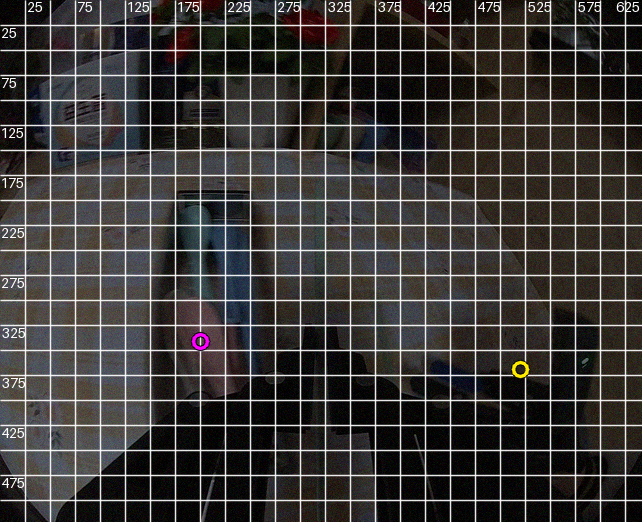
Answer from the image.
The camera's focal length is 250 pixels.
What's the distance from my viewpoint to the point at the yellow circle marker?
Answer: 10.9 inches
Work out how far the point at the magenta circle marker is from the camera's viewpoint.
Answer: 7.2 inches
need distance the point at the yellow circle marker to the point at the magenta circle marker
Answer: 17.8 inches
